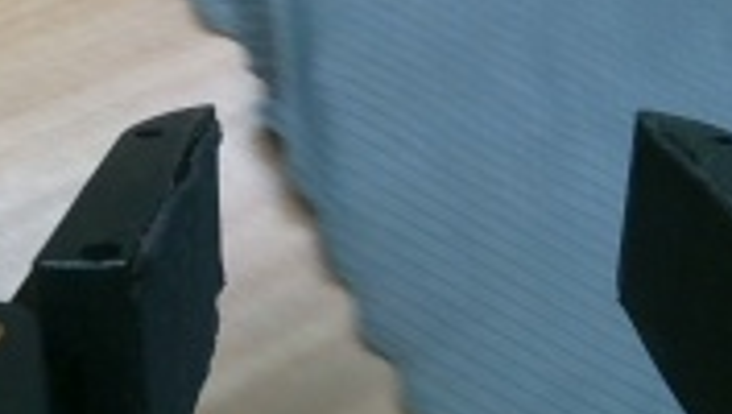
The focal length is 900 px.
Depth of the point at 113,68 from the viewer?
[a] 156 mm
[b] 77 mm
a
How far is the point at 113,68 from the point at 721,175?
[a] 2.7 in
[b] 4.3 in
b
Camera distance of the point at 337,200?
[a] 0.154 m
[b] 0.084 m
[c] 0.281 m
a
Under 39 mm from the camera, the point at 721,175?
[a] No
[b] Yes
a
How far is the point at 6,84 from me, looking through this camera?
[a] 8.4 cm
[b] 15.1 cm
b
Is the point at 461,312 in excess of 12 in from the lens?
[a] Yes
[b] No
b
